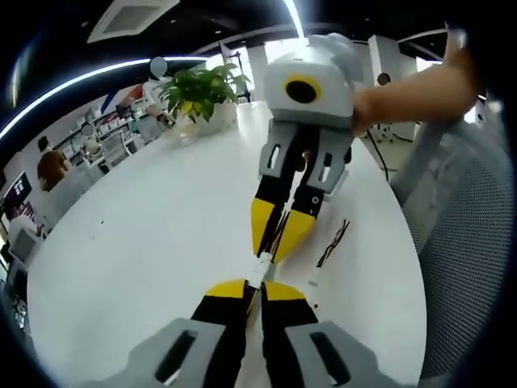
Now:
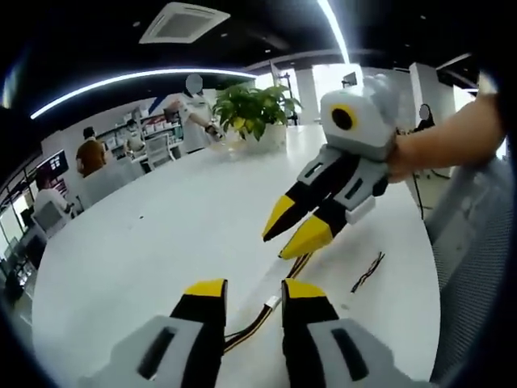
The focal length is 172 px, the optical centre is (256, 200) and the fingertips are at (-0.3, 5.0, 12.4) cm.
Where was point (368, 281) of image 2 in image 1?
[335, 253]
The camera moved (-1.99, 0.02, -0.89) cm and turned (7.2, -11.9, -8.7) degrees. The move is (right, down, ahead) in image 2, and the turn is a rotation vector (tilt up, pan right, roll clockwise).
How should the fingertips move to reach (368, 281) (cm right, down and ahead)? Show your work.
In image 1: (335, 253)
Lens distortion: too large to triangulate
Estimated depth ≈ 14.8 cm
Right of the camera ≈ 12.8 cm
Down from the camera ≈ 9.2 cm
Offset = (right, down, depth) − fingertips = (12.8, 9.2, 14.8) − (-0.3, 5.0, 12.4) = (13.1, 4.2, 2.4) cm
Between the fingers? no
